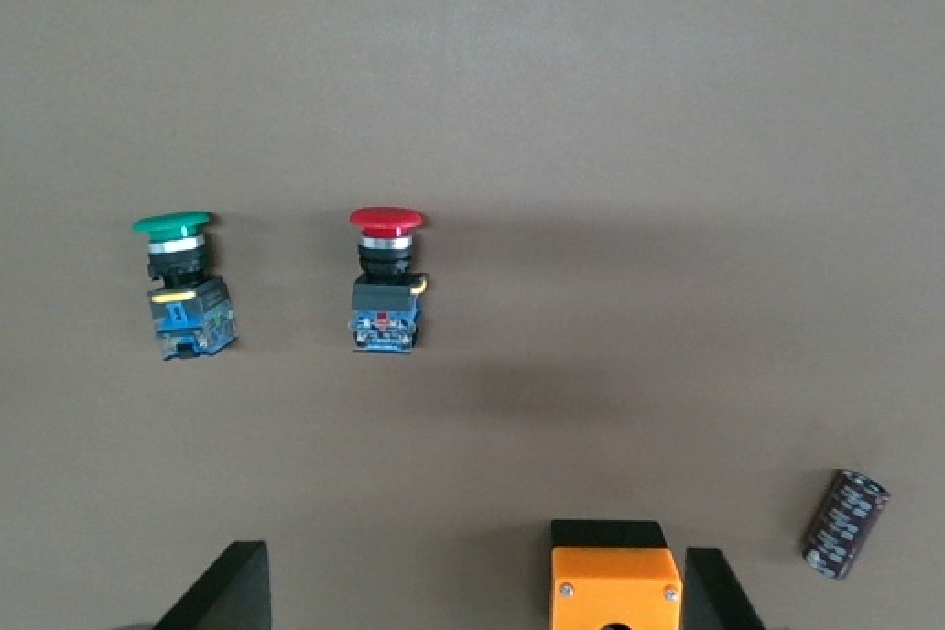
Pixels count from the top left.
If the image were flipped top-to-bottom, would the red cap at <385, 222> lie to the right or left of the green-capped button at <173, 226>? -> Right
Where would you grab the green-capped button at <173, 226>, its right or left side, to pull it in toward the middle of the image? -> Right
